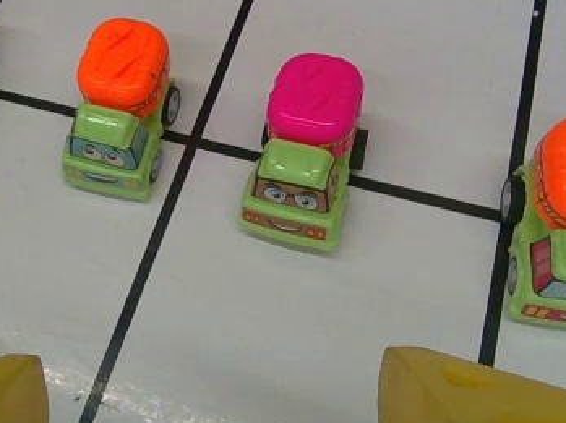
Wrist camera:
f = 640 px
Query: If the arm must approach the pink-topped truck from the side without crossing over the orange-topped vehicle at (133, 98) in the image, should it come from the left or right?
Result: Right.
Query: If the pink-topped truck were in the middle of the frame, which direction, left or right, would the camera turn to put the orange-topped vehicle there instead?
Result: Left.
